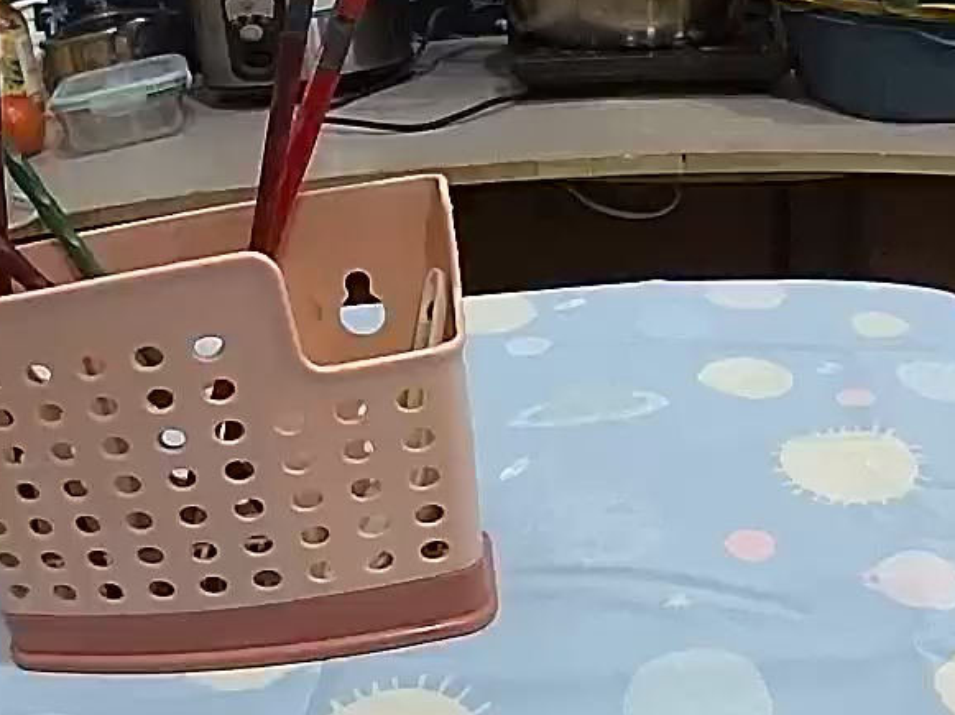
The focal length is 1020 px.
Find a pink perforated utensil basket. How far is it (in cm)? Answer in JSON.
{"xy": [211, 449], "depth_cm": 31.5}
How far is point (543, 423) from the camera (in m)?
0.46
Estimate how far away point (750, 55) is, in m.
0.86
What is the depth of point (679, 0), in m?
0.86
